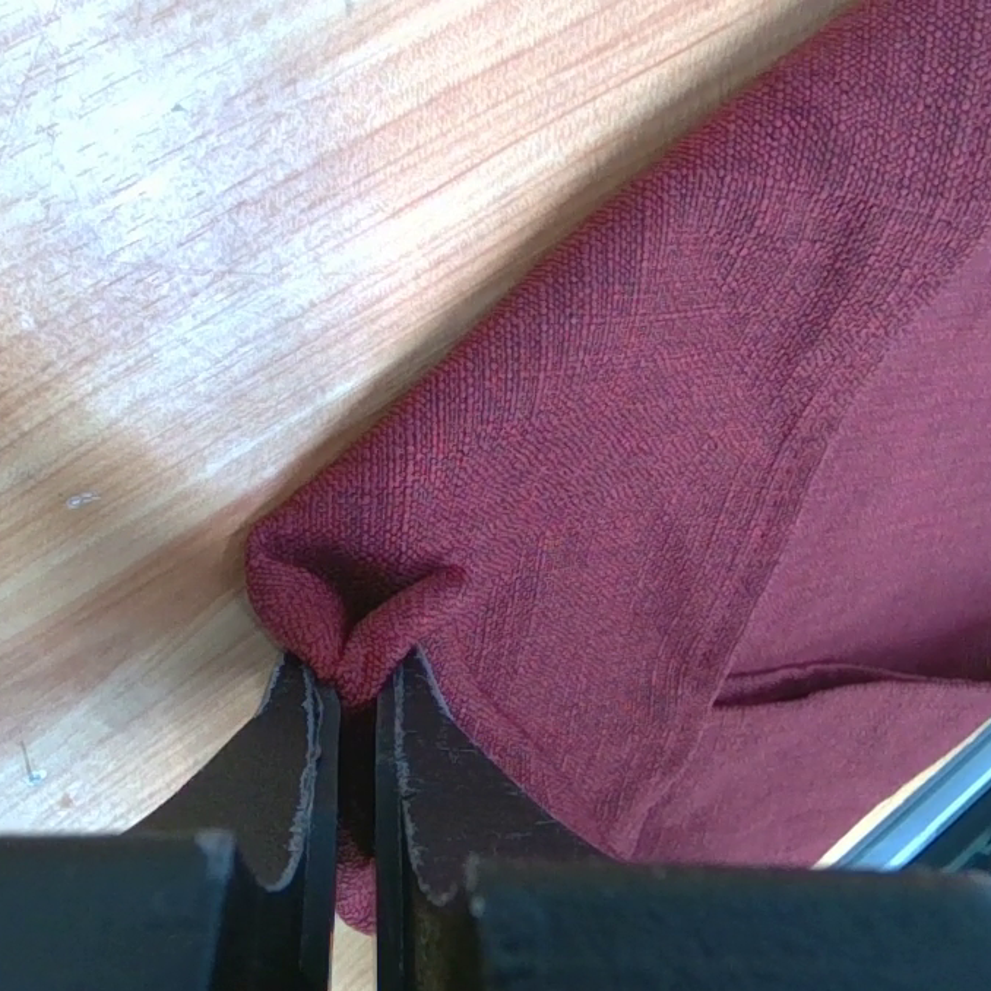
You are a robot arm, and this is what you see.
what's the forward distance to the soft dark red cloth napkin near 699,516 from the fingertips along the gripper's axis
41 millimeters
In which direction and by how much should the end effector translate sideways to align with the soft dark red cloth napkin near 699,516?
66 millimeters to the right
